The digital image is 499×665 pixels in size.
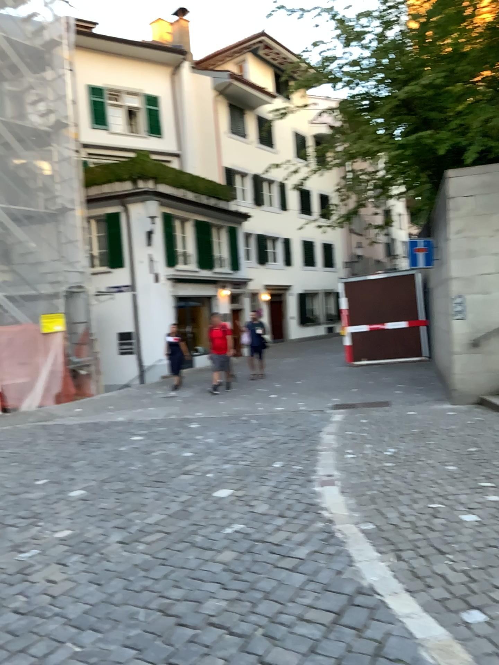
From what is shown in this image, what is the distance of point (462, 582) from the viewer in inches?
111

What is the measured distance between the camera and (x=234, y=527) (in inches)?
152

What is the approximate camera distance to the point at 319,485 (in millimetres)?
4684

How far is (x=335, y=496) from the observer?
4.39 metres

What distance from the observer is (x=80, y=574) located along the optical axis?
325cm

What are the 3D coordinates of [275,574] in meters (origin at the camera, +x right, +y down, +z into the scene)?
(0.15, 1.39, 3.11)

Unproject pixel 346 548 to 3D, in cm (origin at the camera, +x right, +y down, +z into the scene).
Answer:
(60, 137, 340)

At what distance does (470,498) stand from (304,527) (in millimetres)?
1243

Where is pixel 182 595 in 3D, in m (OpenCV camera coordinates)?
(-0.35, 1.42, 2.93)

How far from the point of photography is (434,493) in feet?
13.8

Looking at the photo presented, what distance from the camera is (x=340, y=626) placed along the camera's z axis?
2557 millimetres

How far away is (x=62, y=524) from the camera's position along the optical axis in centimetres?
411

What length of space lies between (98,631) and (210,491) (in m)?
2.14

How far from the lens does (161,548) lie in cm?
357
